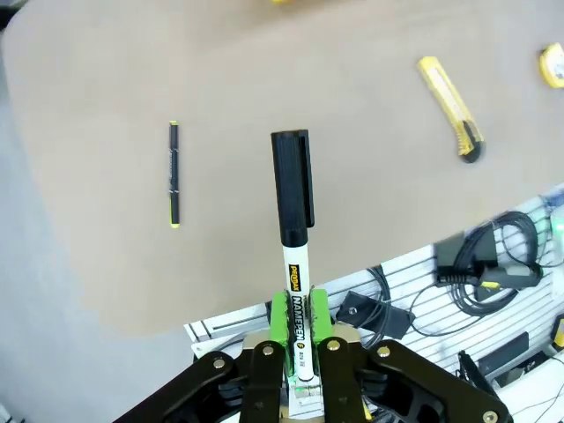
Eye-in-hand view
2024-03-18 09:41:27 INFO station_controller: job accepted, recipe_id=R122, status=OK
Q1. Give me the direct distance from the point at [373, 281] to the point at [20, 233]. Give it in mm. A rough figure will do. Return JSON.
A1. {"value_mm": 1809}

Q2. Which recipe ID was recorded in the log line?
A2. R122

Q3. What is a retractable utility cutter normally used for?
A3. It is used for cutting materials such as paper, cardboard or tape.

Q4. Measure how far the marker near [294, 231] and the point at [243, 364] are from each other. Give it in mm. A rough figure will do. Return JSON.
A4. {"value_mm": 56}

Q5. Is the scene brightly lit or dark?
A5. The scene is brightly lit.

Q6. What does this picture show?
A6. A gripper with green fingertips holds a black and white marker over a beige surface with a thin dark pen and a yellow cutter on it, while coiled black cables lie off to the side.

